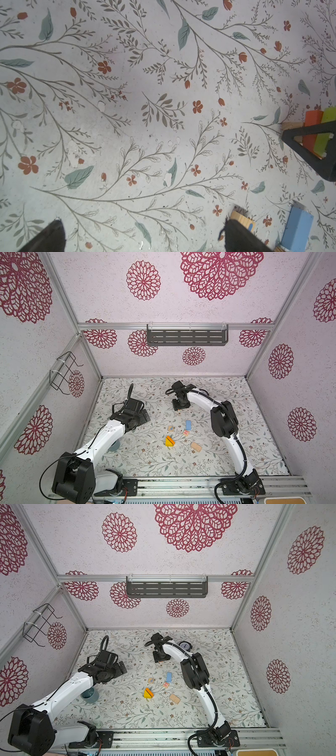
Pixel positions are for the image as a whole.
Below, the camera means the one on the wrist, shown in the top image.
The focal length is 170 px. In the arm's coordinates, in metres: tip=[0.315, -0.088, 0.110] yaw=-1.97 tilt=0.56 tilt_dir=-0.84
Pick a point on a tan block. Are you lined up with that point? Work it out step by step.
Tan block: at (290, 126)
Spot straight below the gripper: (121, 182)
Offset right in the picture ≈ 0.253 m
Offset up in the picture ≈ 0.066 m
Picture right, in the arm's axes = (cos(yaw), sin(yaw)) = (cos(-1.97), sin(-1.97)) = (-0.389, -0.921)
Picture up, in the arm's axes = (-sin(yaw), cos(yaw)) = (0.921, -0.389)
Move = offset right * picture right + offset up * picture up = 0.253 * (-0.389, -0.921) + 0.066 * (0.921, -0.389) = (-0.038, -0.259) m
New position = tip + move = (0.315, -0.088) + (-0.038, -0.259) = (0.277, -0.347) m
Distance to move = sqrt((-0.038)^2 + (-0.259)^2) = 0.262 m
Lined up (within 0.02 m)? 0.262 >= 0.02, so no
